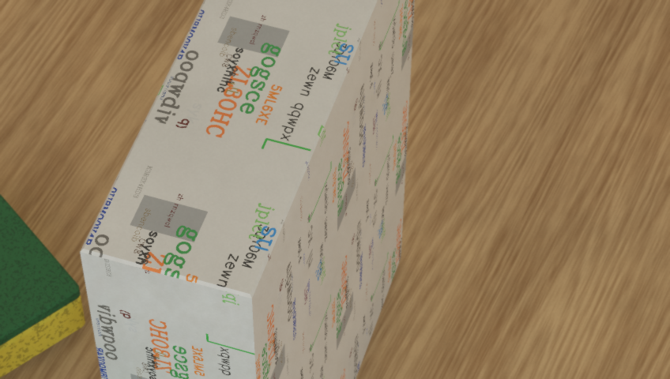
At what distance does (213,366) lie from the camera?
1.887 feet

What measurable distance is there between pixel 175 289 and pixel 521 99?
0.328 m

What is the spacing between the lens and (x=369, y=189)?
2.230 feet

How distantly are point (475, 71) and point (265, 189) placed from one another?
30.8 centimetres

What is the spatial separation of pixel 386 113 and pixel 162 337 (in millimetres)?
142

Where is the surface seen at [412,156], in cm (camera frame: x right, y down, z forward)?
(3.2, -1.4, 82.5)

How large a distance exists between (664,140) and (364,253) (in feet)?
0.610

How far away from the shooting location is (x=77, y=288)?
2.467ft

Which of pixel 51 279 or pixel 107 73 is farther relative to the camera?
pixel 107 73

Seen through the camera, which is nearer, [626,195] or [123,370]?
[123,370]

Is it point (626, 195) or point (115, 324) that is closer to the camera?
point (115, 324)

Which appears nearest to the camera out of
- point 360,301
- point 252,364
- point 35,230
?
point 252,364

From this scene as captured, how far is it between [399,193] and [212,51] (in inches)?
6.73

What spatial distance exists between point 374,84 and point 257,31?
0.186 feet

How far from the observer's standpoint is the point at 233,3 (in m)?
0.605

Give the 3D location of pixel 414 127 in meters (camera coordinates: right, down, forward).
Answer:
(0.034, -0.026, 0.835)

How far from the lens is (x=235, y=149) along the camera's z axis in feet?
1.871

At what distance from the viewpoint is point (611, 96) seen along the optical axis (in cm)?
84.5

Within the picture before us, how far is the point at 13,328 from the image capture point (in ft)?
2.430

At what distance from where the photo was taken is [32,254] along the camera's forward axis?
76.1 centimetres

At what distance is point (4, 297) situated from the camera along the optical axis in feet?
2.457

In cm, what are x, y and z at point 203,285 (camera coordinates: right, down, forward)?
(-3.6, 2.6, 54.2)

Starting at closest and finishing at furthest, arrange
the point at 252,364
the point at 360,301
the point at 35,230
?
the point at 252,364
the point at 360,301
the point at 35,230
